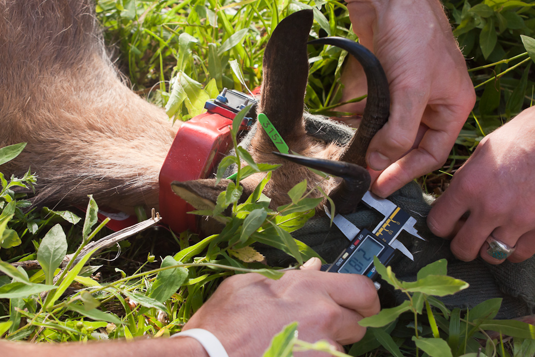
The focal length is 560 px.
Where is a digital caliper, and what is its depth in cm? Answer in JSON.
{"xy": [373, 238], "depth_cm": 49.5}
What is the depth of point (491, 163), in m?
0.518
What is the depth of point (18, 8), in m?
0.695
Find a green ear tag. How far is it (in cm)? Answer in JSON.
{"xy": [273, 133], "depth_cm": 51.8}
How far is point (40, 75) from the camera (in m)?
0.666
